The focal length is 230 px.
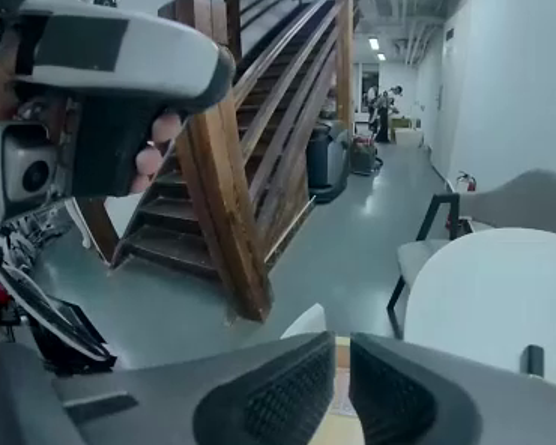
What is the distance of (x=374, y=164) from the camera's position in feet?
9.039

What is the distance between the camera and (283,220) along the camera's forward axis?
158.0 centimetres

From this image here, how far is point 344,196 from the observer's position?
2.250 meters

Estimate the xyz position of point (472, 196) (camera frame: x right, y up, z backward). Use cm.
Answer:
(72.1, 10.4, -64.4)

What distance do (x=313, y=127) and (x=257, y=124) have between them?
992 mm

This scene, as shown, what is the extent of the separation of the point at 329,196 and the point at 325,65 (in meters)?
1.288

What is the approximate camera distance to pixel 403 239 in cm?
150.3

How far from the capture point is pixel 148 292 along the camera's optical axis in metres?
1.456

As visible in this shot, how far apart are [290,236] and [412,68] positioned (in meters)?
3.971

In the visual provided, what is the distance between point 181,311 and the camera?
1.283 meters

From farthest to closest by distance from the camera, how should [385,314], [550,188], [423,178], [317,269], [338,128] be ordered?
[423,178], [338,128], [317,269], [385,314], [550,188]

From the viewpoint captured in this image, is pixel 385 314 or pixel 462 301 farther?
pixel 385 314

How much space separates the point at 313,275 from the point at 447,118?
2.431 meters

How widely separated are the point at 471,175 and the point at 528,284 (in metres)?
1.745

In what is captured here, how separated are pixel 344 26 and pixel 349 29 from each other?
0.058 meters

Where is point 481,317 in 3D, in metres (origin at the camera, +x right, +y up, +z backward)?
(0.225, -0.114, -0.179)

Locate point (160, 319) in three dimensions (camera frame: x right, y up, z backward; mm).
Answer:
(-699, -543, -1257)

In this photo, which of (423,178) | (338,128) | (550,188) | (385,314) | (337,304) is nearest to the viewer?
(550,188)

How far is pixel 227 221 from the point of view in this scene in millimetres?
831

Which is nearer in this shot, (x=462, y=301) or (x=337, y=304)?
(x=462, y=301)

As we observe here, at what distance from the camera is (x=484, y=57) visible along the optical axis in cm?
100.2

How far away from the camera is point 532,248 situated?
228 millimetres

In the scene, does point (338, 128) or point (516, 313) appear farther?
point (338, 128)
